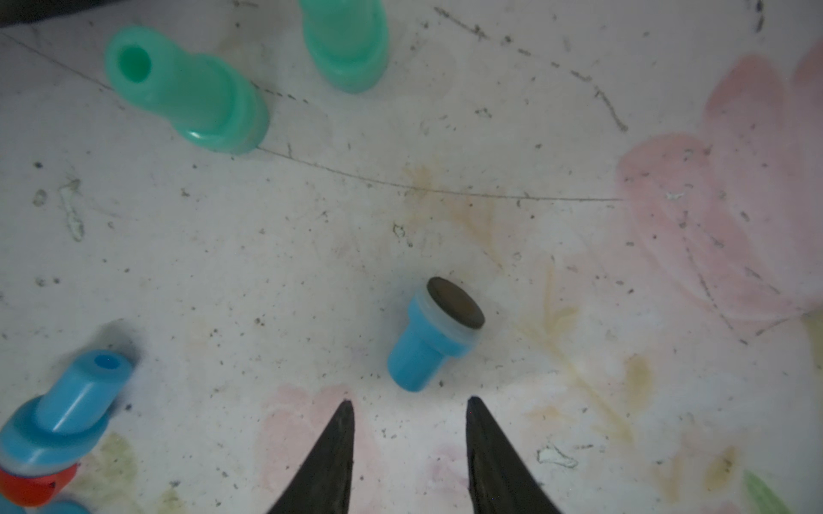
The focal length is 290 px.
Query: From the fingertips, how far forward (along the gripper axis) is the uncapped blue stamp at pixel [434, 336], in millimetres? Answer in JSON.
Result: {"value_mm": 9}
